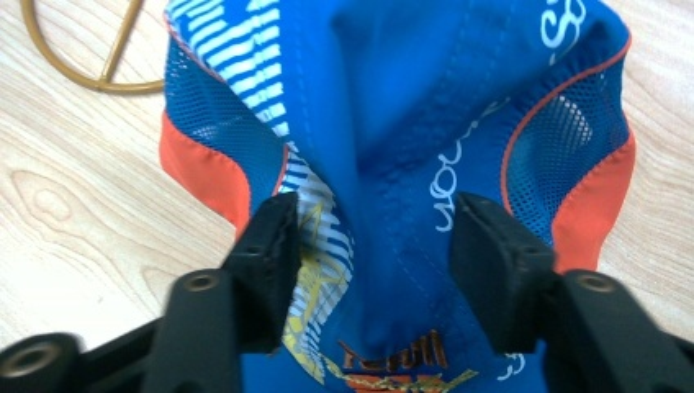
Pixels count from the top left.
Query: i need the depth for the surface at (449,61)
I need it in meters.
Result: 0.087 meters
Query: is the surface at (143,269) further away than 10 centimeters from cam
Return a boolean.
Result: true
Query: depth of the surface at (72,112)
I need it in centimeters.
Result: 19.9 centimeters
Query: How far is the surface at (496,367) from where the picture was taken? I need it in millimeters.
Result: 92 millimeters
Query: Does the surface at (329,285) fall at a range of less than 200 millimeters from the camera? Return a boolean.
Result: true
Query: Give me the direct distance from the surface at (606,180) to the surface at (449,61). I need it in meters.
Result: 0.074 meters
